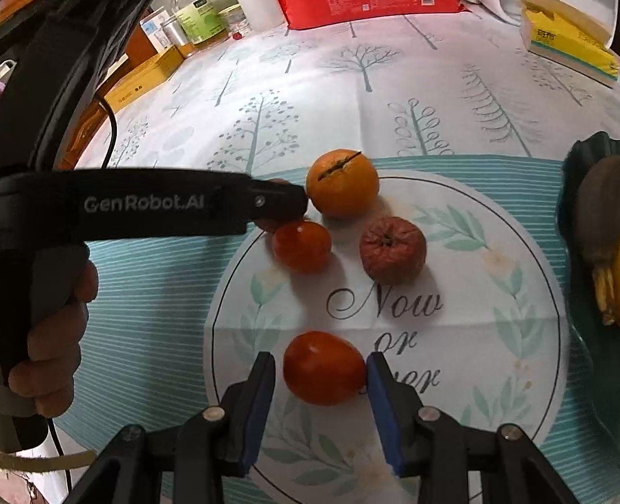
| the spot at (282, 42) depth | 336 millimeters. |
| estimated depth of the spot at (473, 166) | 157 millimeters. |
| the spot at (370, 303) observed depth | 138 millimeters. |
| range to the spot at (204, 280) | 174 millimeters. |
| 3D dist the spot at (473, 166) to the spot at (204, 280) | 189 millimeters. |
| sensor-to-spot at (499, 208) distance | 140 millimeters. |
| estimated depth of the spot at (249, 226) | 182 millimeters. |
